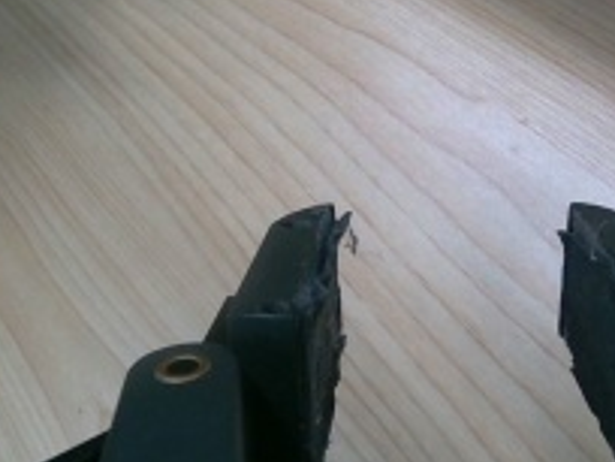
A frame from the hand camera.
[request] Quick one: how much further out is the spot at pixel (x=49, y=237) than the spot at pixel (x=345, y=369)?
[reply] About 57 mm.
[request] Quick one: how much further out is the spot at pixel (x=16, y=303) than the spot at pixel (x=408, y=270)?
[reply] About 51 mm.
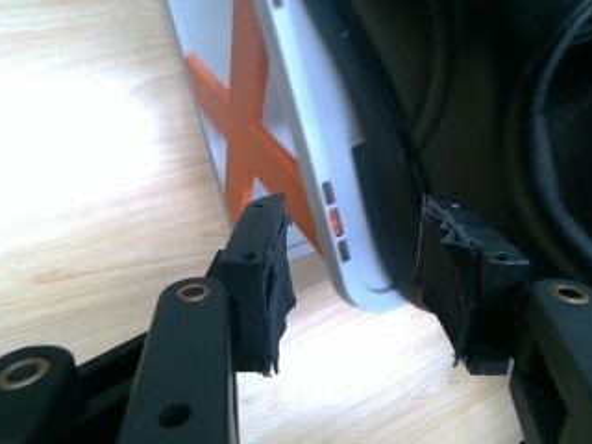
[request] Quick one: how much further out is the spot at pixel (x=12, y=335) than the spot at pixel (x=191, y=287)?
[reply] About 200 mm.
